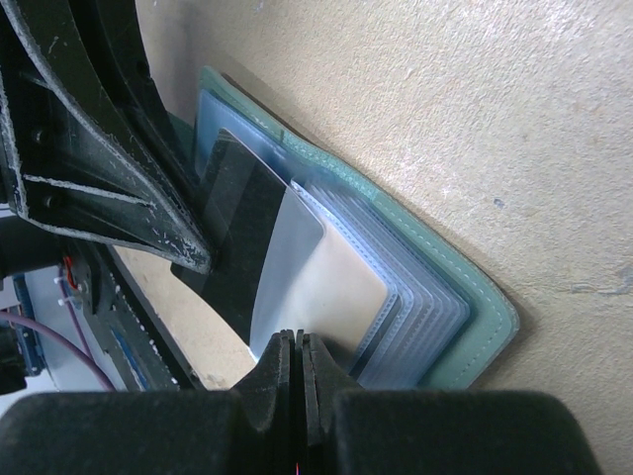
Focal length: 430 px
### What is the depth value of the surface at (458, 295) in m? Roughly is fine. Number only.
0.12

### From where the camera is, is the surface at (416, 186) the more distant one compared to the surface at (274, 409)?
yes

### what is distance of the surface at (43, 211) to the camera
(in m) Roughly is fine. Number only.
0.18

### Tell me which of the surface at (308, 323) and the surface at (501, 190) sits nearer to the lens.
surface at (501, 190)

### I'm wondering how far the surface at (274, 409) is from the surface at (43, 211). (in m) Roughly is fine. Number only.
0.15

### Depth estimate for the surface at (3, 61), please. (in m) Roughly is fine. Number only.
0.14

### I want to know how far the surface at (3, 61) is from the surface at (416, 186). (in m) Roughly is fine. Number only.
0.14

